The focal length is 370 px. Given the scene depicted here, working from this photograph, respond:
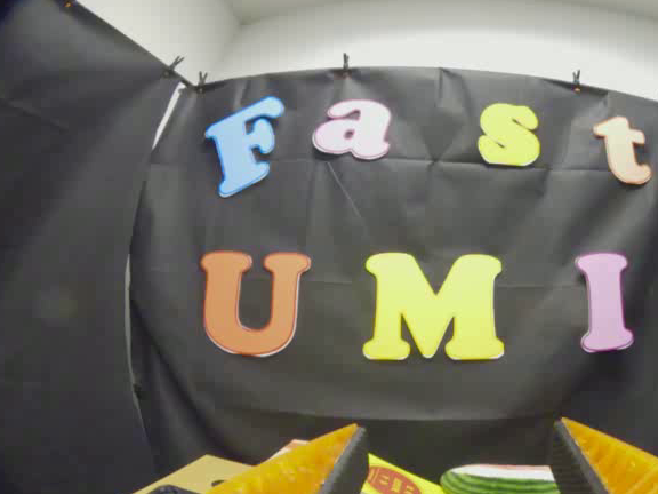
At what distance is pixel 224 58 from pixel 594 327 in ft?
7.139

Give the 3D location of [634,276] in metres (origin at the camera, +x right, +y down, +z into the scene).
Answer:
(0.833, 0.074, 0.783)

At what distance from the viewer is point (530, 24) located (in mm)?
1345

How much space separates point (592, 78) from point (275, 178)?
4.317 feet

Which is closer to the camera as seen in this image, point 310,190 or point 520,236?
point 520,236

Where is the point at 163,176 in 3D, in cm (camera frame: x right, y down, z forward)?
(-61.7, -29.4, 125.0)

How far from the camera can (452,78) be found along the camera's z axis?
1.174m

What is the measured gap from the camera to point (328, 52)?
1.545 meters

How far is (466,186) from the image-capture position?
3.341ft

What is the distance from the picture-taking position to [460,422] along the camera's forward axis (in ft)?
2.592

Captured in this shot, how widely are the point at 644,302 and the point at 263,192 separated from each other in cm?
120.4

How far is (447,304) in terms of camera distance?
91.0 centimetres

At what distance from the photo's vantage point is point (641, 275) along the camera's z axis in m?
0.778

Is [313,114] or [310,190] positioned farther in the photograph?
[313,114]

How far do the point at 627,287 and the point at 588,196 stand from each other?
13.30 inches

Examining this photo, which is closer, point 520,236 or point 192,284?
point 520,236

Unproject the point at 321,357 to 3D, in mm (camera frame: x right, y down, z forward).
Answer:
(-30, 320, 933)

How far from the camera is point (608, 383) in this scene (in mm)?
728

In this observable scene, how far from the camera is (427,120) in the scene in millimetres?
1130

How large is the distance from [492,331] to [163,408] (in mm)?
1017

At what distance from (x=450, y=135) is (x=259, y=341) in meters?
0.893
